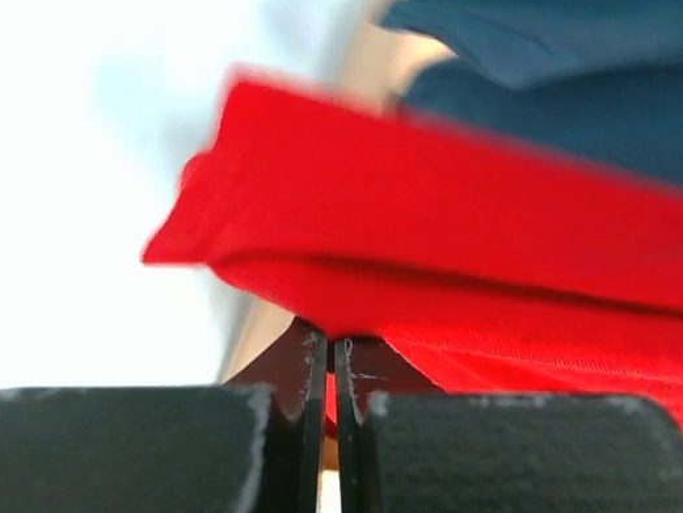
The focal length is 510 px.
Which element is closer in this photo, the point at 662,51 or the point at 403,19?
the point at 662,51

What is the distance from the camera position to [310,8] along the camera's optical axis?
0.365 meters

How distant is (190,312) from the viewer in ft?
1.013

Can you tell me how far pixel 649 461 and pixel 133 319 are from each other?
28.3 cm

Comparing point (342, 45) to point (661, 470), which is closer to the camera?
point (661, 470)

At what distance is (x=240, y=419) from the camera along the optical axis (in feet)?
0.113

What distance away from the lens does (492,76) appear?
24.3cm

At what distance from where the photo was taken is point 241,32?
322 millimetres

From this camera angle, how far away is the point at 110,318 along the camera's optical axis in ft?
0.888

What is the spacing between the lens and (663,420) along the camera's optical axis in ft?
0.116

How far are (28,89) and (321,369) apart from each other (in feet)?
0.728

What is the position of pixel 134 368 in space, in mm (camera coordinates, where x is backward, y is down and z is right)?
(-284, 61, -115)

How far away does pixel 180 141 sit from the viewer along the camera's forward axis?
293 millimetres

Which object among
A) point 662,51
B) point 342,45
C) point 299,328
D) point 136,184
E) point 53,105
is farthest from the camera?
point 342,45

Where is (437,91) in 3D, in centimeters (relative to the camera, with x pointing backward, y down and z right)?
(-31.6, -10.3, 6.0)

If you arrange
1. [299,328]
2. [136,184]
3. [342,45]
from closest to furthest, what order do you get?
1. [299,328]
2. [136,184]
3. [342,45]

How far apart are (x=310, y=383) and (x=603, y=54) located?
0.209 metres

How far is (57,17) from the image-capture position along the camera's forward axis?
23.7 cm

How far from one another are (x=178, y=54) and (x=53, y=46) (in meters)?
0.069

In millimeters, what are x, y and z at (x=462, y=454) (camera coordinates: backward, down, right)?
(-33, 12, 8)

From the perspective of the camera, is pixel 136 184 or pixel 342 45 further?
pixel 342 45

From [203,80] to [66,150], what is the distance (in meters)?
0.094

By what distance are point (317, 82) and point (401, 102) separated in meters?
0.075
